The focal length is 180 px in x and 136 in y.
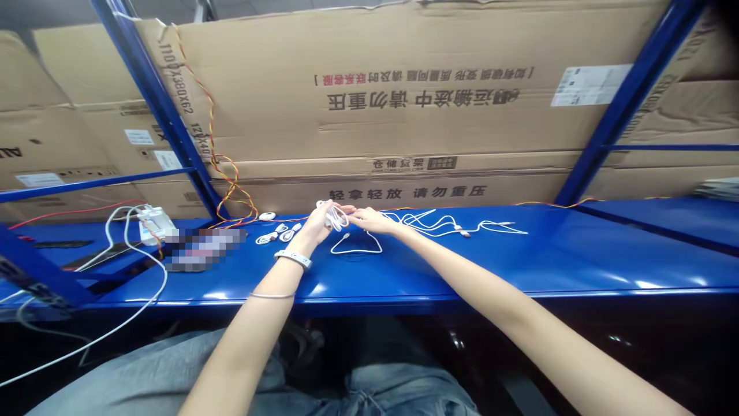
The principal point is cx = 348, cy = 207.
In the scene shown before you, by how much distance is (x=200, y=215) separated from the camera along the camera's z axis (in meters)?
0.664

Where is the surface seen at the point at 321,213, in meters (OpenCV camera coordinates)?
(-0.054, 0.016, 0.373)

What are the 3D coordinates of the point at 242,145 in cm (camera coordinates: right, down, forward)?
(-36.6, -28.2, 63.3)

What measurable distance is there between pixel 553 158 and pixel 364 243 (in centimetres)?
63.1

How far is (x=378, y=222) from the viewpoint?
36.0 cm

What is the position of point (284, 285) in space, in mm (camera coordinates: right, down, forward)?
(-95, 153, 270)

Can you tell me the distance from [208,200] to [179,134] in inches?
9.87

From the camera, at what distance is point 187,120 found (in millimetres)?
481

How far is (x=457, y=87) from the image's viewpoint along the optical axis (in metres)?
0.424

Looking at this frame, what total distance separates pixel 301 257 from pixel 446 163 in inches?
19.67

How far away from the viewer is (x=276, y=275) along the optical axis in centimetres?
27.6

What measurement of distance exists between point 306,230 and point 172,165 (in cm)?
56.7

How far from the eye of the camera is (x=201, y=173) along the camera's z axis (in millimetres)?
552

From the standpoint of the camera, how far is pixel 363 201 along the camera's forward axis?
1.965 ft

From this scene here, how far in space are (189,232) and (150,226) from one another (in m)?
0.094

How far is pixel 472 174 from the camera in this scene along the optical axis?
0.545 meters

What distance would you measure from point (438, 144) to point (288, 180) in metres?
0.444

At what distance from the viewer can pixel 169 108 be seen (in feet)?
1.497
